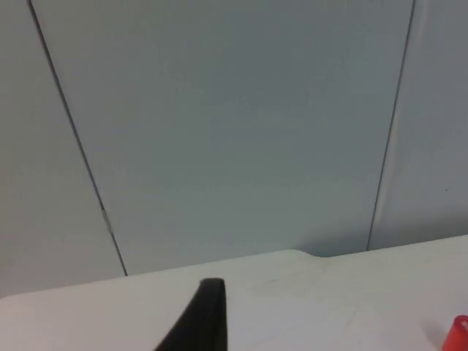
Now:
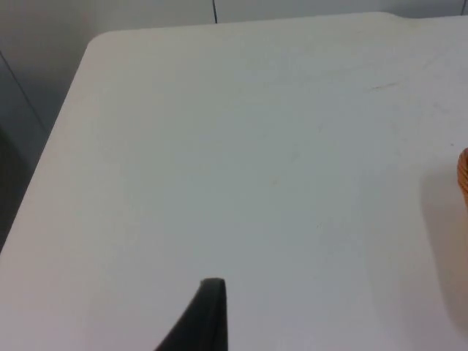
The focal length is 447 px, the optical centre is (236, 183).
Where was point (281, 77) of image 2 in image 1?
out of view
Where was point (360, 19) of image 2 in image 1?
[271, 265]
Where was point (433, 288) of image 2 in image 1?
out of view
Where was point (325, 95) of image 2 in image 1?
out of view
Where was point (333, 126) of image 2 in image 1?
out of view
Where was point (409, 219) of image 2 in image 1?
out of view
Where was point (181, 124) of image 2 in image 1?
out of view
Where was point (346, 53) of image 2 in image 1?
[262, 317]
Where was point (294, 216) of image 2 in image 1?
out of view
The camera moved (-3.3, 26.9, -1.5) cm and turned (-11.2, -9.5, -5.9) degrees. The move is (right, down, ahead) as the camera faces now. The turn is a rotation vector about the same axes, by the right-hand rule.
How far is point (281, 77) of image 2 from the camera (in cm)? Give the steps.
In image 1: out of view, so can't triangulate
Depth ≈ 65.0 cm
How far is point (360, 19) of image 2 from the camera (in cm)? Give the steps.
In image 1: (271, 265)
Lens distortion: small
With the camera's turn undone = (271, 265) rotated by (11.2, 9.5, 5.9) degrees = (342, 185)
Shift in y = 185 − 19 = 166 px
Pixels from centre = 185 − 183 = 2 px
Depth = (focal length × move down − pixels from centre × move ahead) / shift = (447 × 26.9 − 2 × (-1.5)) / 166 = (12024.3 − (-3)) / 166 = 12027.3 / 166 = 72.5 cm
